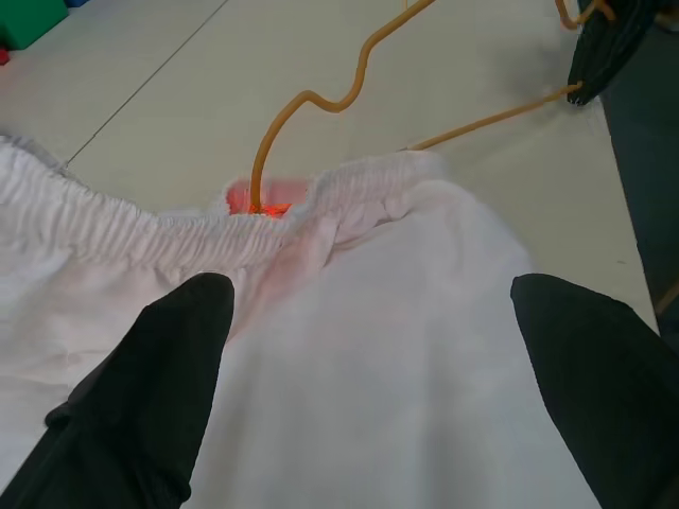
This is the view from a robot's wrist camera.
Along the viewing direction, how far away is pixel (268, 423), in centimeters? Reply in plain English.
The distance between the lens and pixel (268, 423) is 17 centimeters.
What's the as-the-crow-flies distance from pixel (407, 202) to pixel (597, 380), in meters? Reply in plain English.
The direct distance between pixel (407, 202) and pixel (597, 380) works out to 0.18 meters.
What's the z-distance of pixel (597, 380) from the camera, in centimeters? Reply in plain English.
The camera is separated from pixel (597, 380) by 7 centimeters.
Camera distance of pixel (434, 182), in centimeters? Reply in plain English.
The distance from the camera to pixel (434, 182) is 25 centimeters.
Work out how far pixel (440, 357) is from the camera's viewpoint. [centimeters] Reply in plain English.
Seen from the camera, pixel (440, 357) lies at a depth of 19 centimeters.
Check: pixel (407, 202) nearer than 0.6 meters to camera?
yes
